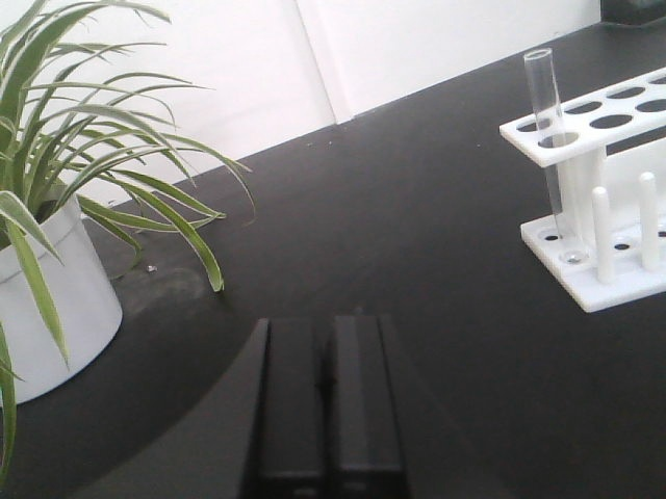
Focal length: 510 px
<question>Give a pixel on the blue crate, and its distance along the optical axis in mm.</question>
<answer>Not in view.</answer>
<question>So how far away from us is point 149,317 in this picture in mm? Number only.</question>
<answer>484</answer>
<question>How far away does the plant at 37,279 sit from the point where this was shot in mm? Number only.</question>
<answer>316</answer>
